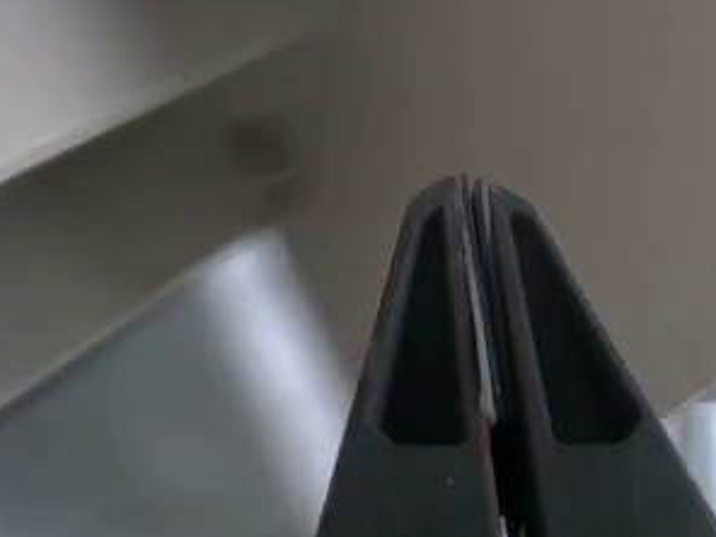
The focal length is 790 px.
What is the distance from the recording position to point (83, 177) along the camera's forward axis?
789mm

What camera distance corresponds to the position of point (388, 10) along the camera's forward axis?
563 millimetres

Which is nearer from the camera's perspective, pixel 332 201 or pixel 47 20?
pixel 47 20

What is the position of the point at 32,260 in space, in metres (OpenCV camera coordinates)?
(-0.290, -0.008, 0.727)

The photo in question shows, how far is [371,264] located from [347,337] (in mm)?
145

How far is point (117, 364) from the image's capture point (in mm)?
834

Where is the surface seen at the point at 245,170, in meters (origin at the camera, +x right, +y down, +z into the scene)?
(-0.108, -0.096, 0.778)

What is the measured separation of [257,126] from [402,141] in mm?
183

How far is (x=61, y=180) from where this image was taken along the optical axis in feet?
2.55

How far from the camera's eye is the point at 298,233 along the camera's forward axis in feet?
2.59

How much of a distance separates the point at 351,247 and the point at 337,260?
33 mm

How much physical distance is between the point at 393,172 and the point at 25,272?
1.120 ft

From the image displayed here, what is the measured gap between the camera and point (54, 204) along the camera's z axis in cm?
76.3

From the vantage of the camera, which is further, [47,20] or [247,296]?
[247,296]

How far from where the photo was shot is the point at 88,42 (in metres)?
0.55

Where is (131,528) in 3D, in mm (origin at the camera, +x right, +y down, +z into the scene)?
(-211, 244, 762)

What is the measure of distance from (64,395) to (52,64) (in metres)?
0.38

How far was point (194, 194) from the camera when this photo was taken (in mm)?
830

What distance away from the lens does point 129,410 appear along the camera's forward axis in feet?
2.67

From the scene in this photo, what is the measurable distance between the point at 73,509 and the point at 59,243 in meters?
0.25
